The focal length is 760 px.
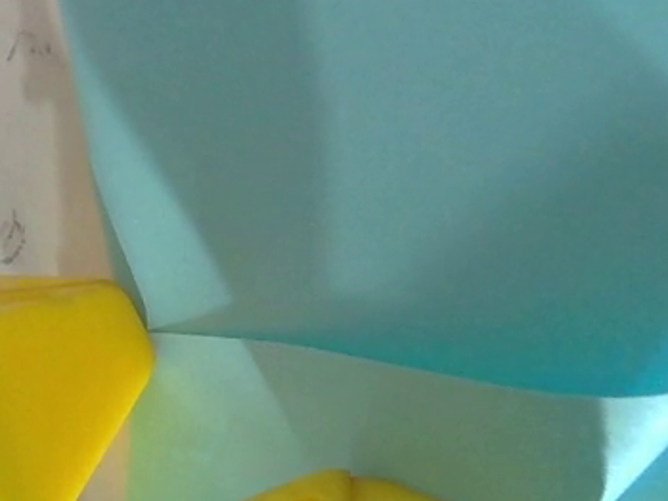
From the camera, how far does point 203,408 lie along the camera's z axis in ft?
0.36

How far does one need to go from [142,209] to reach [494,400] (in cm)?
6.2

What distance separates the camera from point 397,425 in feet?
0.29

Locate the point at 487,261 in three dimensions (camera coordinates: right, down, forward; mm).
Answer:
(16, 1, 77)

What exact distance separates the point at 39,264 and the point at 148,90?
0.05m

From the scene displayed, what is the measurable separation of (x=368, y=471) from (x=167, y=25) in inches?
2.56

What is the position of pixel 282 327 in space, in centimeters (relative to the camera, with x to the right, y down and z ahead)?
(-0.7, 1.0, 9.8)

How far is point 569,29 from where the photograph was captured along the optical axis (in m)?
0.07

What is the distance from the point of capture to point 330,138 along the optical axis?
8.8 cm

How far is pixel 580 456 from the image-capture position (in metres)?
0.07

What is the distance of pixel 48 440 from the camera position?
96mm

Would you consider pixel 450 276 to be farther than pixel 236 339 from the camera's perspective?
No

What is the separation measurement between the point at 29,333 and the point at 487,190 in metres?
0.06

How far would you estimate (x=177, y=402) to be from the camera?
0.379 feet

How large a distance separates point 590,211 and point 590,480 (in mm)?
26

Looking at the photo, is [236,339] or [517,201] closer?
[517,201]

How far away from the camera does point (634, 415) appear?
0.224 feet

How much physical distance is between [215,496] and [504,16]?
0.08 m

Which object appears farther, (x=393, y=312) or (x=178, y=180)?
(x=178, y=180)

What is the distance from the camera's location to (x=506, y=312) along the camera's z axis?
7.6 centimetres

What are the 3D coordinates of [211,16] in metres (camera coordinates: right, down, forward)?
(-0.016, -0.031, 0.097)
